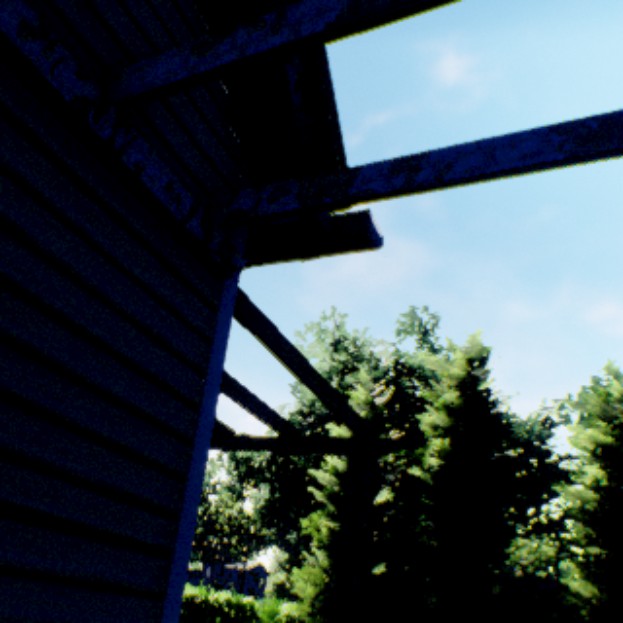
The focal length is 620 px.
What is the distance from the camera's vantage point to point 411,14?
1.98 m

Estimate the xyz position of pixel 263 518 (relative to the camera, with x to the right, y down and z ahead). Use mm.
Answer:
(-4056, 16924, 49016)

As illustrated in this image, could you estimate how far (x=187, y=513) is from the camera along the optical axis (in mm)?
2614

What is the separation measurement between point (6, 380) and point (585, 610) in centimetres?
2605

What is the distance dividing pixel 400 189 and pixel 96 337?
1.35 m

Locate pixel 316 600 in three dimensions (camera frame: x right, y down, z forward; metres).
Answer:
(0.11, 11.82, 24.60)

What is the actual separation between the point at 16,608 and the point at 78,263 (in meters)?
1.17

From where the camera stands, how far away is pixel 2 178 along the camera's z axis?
1868mm

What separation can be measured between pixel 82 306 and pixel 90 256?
197 mm

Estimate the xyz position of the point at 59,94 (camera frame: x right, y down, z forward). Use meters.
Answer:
(-0.86, -0.73, 2.08)

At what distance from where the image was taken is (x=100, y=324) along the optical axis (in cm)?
222

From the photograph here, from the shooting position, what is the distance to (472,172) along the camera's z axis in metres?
2.58

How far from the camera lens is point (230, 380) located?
526cm

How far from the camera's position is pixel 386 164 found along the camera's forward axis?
2752 millimetres

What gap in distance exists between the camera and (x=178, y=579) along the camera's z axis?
2500 mm

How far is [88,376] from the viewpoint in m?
2.14

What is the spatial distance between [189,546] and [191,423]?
21.4 inches

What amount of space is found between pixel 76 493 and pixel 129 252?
0.97m
